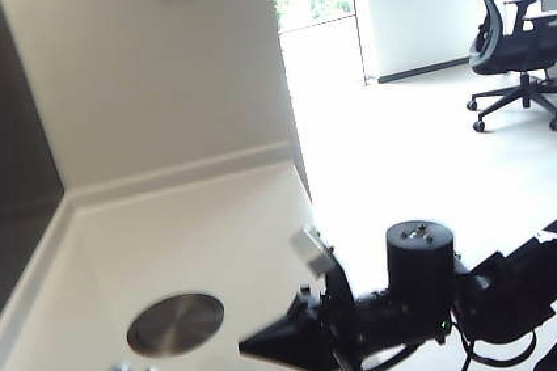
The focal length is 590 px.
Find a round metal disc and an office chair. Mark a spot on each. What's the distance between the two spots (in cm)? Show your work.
Round metal disc: at (174, 323), depth ~ 98.4 cm
Office chair: at (523, 36), depth ~ 303.2 cm
Offset in the image plane ~ 191.9 cm
Depth offset = 303.2 - 98.4 = 204.8 cm
Straight-line distance = sqrt(offset in the image plane**2 + depth offset**2) = sqrt(191.9**2 + 204.8**2) = 280.7 cm
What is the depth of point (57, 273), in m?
1.254
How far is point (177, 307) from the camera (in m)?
1.024
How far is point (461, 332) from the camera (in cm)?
57.5
